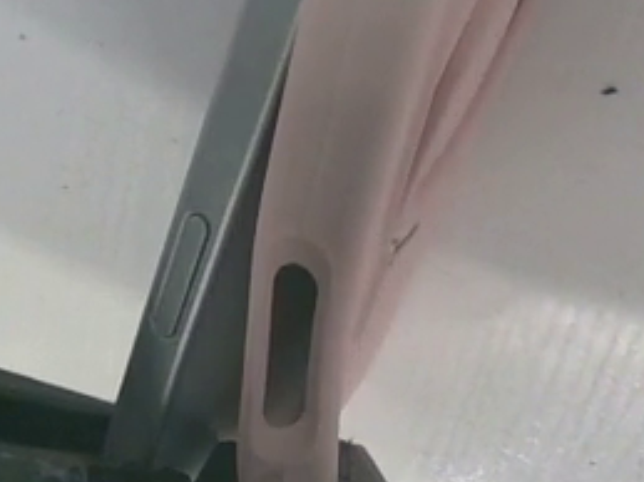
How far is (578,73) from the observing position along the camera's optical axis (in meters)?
0.164

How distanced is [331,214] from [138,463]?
0.040 meters

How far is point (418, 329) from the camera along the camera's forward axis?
0.623ft

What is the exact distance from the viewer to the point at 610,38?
0.161 metres

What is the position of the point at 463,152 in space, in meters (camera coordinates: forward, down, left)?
(0.170, -0.015, -0.024)

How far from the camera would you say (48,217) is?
21.4 cm

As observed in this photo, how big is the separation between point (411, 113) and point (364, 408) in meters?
0.101

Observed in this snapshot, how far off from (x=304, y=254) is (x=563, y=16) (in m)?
0.073

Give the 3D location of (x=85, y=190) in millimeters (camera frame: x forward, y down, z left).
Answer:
(208, -11, 50)

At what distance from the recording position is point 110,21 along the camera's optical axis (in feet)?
0.632

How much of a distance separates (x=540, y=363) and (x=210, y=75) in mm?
83

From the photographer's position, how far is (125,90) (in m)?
0.197

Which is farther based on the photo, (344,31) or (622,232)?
(622,232)

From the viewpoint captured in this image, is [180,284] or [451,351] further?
[451,351]

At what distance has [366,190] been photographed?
11.2 cm

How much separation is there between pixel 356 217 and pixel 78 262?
117 millimetres

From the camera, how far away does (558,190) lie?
0.561 ft

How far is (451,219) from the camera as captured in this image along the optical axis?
18.0cm

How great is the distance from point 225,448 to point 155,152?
8.4cm

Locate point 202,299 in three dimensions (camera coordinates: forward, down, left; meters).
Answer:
(0.121, 0.007, 0.015)
